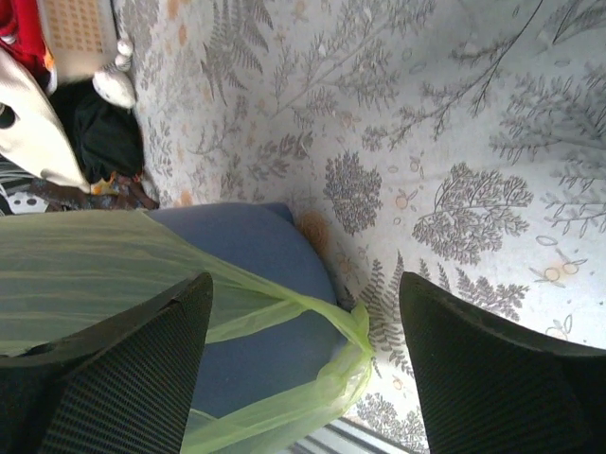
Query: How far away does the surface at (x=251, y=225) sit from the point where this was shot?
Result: 28.6 centimeters.
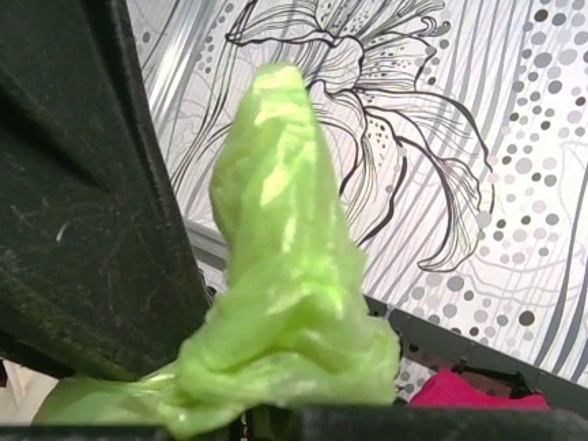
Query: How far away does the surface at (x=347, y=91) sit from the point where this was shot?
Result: 70.4 centimeters.
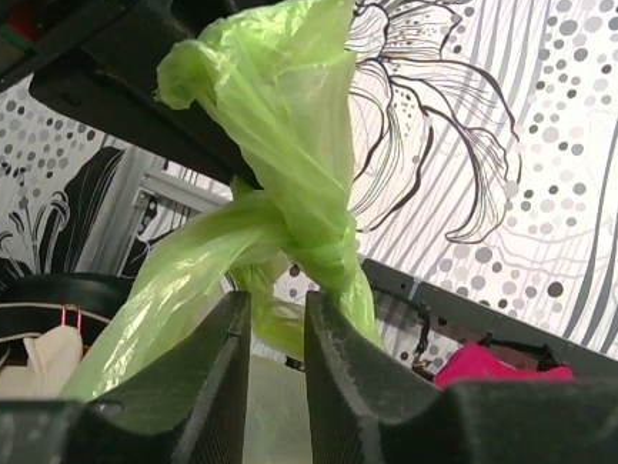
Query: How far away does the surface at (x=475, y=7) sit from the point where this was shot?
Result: 66.4 centimeters.
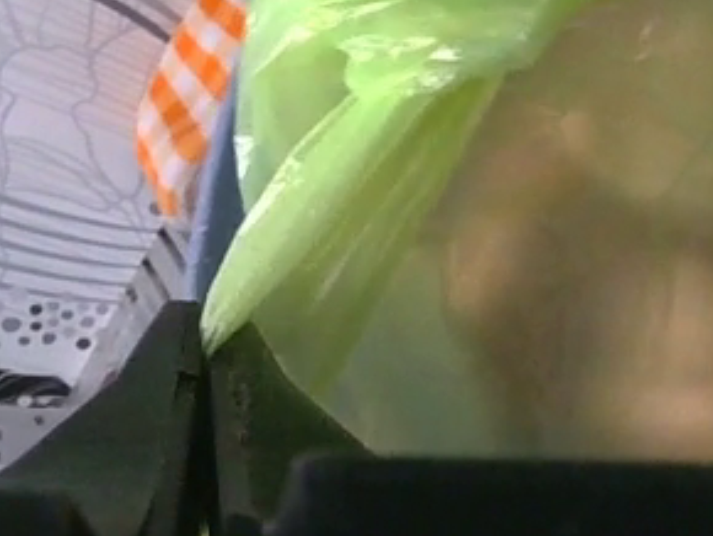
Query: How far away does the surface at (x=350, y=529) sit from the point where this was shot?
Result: 3.4 centimeters.
